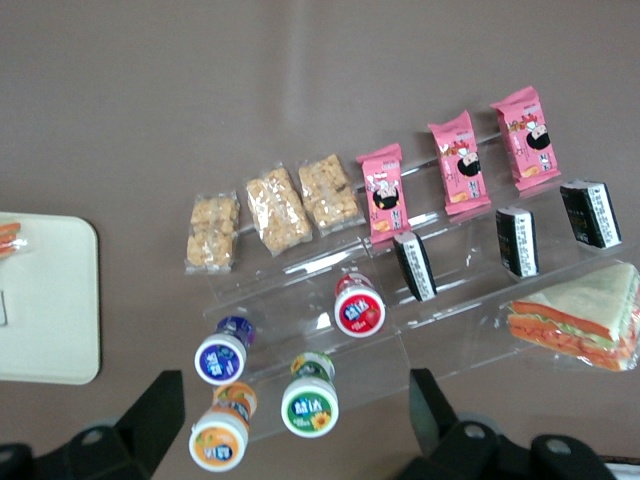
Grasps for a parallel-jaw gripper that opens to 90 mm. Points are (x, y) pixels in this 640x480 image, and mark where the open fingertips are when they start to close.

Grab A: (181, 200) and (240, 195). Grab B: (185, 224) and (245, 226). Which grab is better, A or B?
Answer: B

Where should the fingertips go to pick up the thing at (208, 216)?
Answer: [[185, 231], [244, 235]]

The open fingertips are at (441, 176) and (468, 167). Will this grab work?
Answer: No

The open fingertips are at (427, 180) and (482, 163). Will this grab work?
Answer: Yes

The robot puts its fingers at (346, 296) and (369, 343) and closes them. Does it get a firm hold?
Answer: No

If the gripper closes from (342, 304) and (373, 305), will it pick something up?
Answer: No

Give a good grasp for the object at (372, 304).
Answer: [[326, 312], [389, 297]]

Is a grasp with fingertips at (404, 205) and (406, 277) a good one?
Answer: No

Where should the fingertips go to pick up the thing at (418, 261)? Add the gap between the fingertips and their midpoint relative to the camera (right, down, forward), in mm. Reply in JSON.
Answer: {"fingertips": [[392, 270], [432, 257]], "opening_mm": 51, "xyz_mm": [107, 28, 468]}

